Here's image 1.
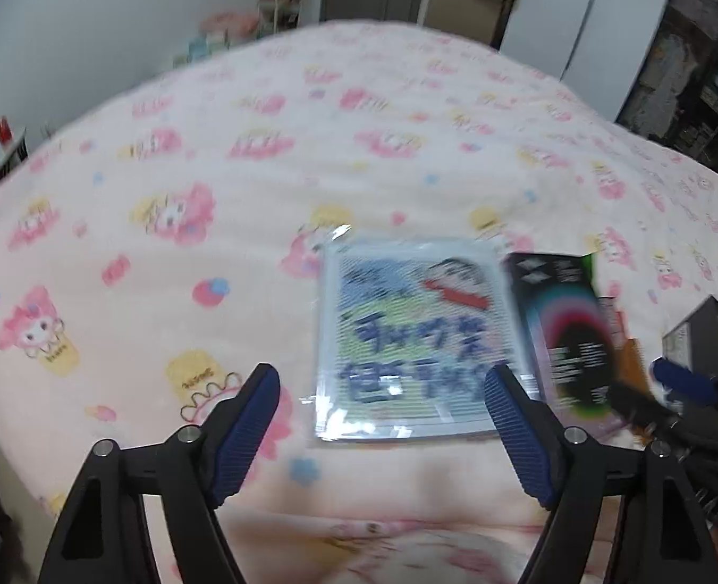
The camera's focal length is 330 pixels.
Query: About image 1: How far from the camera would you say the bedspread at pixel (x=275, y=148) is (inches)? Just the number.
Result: 15.0
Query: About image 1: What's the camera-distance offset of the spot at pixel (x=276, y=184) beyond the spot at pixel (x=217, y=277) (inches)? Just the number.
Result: 3.0
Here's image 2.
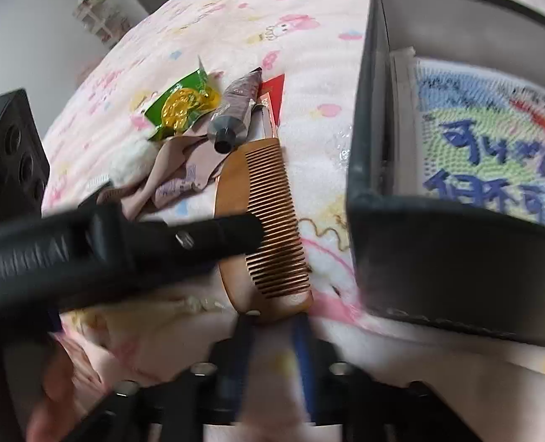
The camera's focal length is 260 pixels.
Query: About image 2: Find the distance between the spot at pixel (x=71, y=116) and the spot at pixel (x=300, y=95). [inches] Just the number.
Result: 27.9
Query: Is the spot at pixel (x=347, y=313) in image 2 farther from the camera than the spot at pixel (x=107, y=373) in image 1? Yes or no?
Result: No
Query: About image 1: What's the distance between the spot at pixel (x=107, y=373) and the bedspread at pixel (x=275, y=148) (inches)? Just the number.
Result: 12.7
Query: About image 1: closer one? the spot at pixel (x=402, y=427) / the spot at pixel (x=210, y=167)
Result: spot at pixel (x=402, y=427)
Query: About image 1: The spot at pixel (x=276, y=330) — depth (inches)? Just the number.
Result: 9.9
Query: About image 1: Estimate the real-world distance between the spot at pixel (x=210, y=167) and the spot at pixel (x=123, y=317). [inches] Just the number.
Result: 8.4
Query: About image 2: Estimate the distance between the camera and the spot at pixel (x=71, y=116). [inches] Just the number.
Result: 20.8
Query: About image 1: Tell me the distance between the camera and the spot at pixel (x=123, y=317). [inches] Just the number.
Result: 8.7
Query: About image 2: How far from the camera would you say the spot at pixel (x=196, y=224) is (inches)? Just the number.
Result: 3.5
